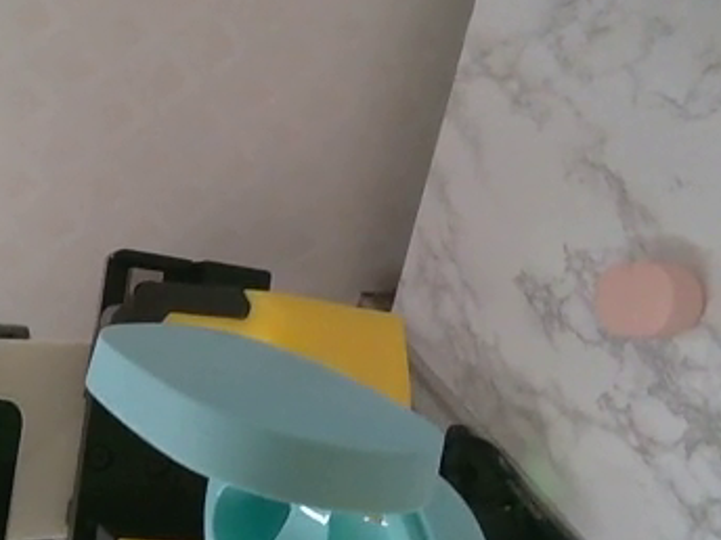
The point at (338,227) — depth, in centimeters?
~78.3 cm
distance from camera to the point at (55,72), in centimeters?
~63.0 cm
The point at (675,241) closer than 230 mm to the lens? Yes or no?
No
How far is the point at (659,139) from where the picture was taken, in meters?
~0.488 m
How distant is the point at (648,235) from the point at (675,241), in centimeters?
~2.2 cm
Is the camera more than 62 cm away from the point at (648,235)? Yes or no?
No
